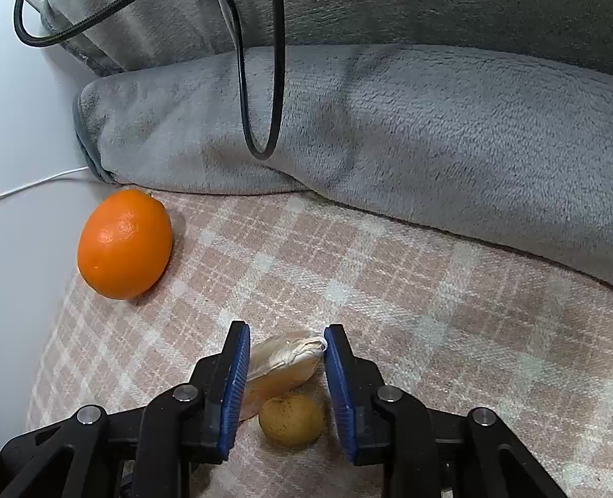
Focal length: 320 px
Question: How far would I have to move to get from the spot at (x=121, y=133) to the spot at (x=391, y=130) in a straight line in centimeters?
Answer: 22.3 cm.

Question: Identify whichever of the spot at (x=391, y=130) and the spot at (x=473, y=75) lies farther from the camera.
Answer: The spot at (x=391, y=130).

Question: Find the distance between the spot at (x=121, y=133) and the camera. Measure in centimeters.
Answer: 22.5 cm.

Question: Going by depth from the camera, is the spot at (x=441, y=169) the nearer one relative to the spot at (x=217, y=246)?
Answer: Yes.

Question: Tell me the distance between the camera and the spot at (x=152, y=42). Measure in centimeters.
Answer: 18.2 cm.

